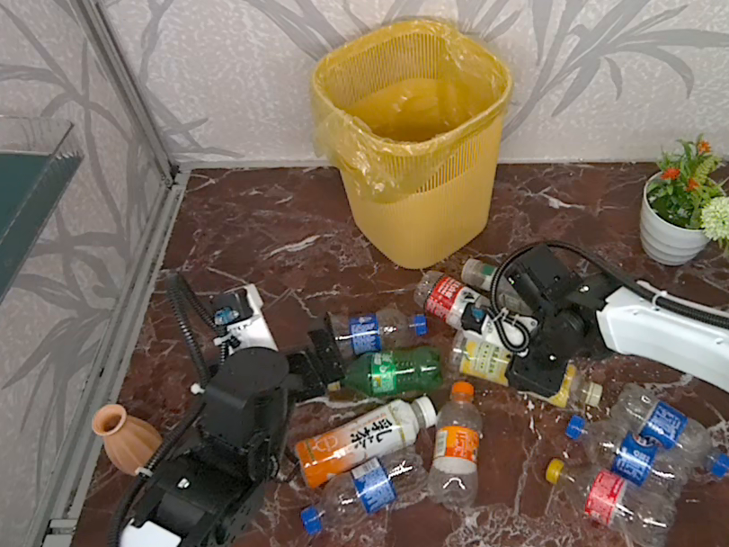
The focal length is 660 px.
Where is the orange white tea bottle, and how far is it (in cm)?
(322, 455), 83.4 cm
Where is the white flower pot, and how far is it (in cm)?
(672, 243), 102.4 cm
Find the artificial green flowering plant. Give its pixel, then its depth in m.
(687, 188), 0.991 m
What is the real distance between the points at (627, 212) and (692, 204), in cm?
18.0
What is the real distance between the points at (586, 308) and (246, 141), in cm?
80.9
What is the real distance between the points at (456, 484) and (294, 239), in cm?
51.0
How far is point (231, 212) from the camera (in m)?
1.163
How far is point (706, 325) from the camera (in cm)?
57.7
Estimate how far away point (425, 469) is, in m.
0.844
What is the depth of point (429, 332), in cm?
98.3
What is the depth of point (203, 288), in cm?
106.5
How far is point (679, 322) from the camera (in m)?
0.594
